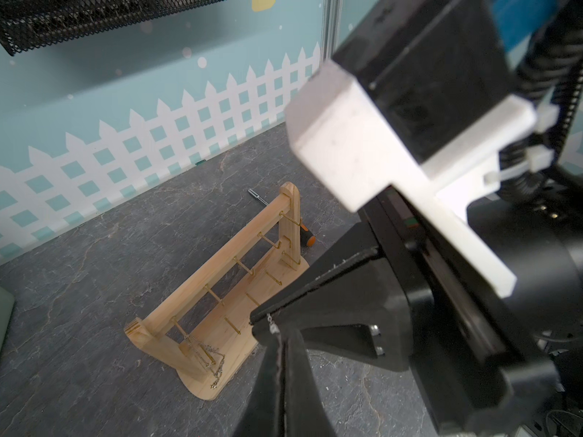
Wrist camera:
Estimate how far from the lens the spot at pixel (99,90) is.
44.6cm

How far away does the spot at pixel (251,162) sit from the point where this was shot?
63.6cm

What is the distance between the camera and the spot at pixel (231,35)?
55.7cm

quick check: the spot at pixel (188,422) or the spot at pixel (27,192) closer to cam?
the spot at pixel (188,422)

What's the z-distance of the spot at pixel (120,246) from the camera?
48.2cm

I need the actual distance from the spot at pixel (120,246) to the spot at pixel (188,422), not the on-screen one.
32.8cm

How far are the spot at pixel (68,192) and the spot at pixel (27,192) from each other?
5.9cm

